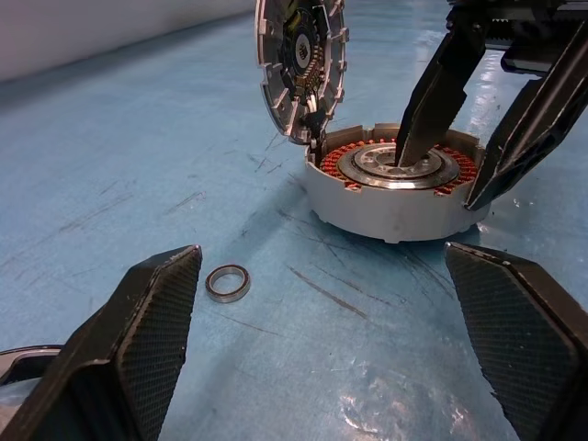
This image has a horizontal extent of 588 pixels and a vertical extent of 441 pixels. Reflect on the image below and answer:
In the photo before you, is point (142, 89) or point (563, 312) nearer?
point (563, 312)

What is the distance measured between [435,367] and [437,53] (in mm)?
141

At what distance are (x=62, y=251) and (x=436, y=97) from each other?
0.207 meters

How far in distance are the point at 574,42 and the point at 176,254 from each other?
0.482 feet

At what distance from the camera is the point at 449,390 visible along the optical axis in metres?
0.122

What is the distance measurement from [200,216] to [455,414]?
15.4 cm

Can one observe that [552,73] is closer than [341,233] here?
Yes

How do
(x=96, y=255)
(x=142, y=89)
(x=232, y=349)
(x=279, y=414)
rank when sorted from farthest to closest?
(x=142, y=89)
(x=96, y=255)
(x=232, y=349)
(x=279, y=414)

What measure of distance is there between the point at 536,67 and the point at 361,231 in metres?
0.098

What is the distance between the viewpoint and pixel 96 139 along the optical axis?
29.3 cm

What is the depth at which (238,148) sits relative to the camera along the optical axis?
26.5 centimetres

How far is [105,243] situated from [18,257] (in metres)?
0.044

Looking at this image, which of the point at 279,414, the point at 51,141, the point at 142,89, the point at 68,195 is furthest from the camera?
the point at 142,89

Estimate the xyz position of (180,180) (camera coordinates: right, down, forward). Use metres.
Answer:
(-0.074, -0.029, 0.236)

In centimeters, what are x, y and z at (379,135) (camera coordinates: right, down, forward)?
(5.0, -5.2, 21.1)

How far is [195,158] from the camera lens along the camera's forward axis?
0.258 metres

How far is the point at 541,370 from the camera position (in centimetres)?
6.6

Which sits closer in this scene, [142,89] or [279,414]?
[279,414]

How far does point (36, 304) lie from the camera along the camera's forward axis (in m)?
0.163

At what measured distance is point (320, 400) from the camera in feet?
0.405

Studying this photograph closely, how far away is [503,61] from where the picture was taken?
0.533 feet

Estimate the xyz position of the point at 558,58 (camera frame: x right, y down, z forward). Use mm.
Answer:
(93, -59, 125)

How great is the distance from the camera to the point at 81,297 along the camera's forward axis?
0.540 ft
